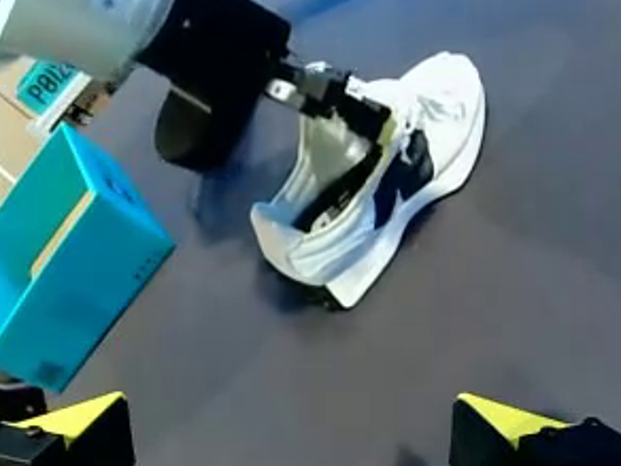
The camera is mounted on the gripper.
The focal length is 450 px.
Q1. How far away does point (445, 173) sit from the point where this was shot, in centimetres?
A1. About 40.0 cm.

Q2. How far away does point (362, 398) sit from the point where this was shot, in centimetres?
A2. About 36.2 cm.

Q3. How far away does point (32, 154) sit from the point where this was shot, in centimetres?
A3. About 229.7 cm.

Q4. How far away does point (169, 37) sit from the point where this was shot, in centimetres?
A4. About 21.6 cm.

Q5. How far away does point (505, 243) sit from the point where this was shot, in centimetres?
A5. About 36.4 cm.

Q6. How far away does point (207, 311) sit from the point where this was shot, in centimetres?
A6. About 50.3 cm.

